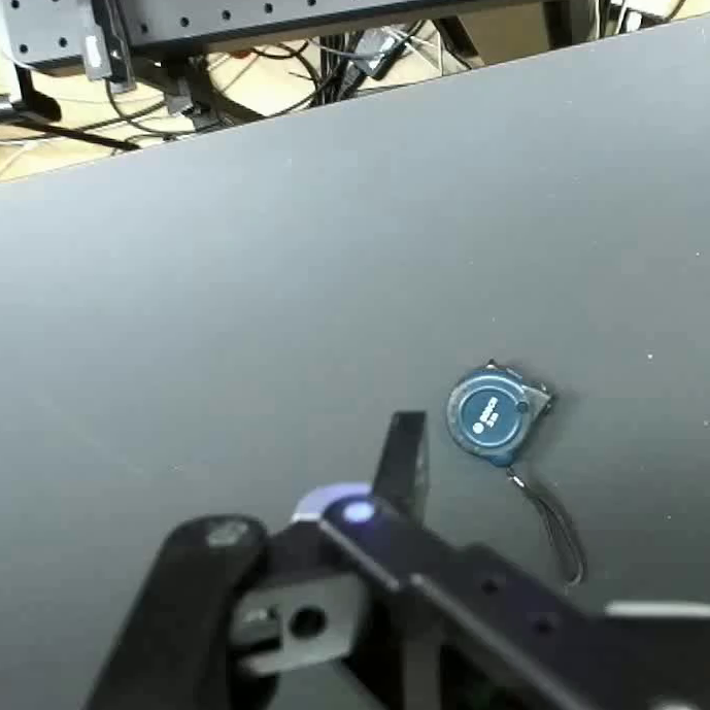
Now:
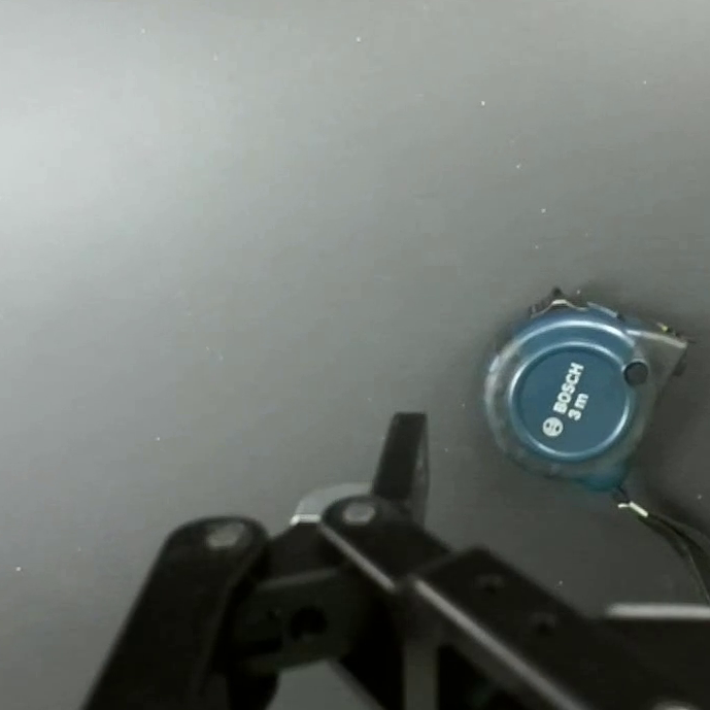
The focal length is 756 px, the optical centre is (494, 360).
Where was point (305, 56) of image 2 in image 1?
[387, 225]
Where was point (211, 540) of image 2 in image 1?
on the gripper
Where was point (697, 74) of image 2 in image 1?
[576, 266]
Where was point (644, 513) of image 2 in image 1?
[522, 485]
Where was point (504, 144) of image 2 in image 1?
[478, 283]
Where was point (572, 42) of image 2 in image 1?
[518, 241]
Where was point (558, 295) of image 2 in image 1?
[491, 363]
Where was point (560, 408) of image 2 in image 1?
[483, 419]
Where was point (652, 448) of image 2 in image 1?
[532, 452]
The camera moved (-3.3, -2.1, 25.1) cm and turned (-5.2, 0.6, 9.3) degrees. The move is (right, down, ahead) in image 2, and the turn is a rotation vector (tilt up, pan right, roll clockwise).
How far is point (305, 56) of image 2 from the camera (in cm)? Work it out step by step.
Match in image 1: (387, 225)
Lens distortion: small
With the camera's turn undone = (387, 225) rotated by (5.2, -0.6, -9.3) degrees = (350, 173)
Disparity in y = 173 − 56 = 117 px
Pixels from centre = 173 − 360 = -187 px
Depth = (focal length × move down − pixels from centre × move ahead) / disparity = (756 × (-2.1) − (-187) × 25.1) / 117 = (-1587.6 − (-4693.7)) / 117 = 3106.1 / 117 = 26.5 cm
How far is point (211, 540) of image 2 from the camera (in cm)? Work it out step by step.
Match in image 1: it moves with the camera, so can't triangulate
Depth by eye ≈ 10.5 cm
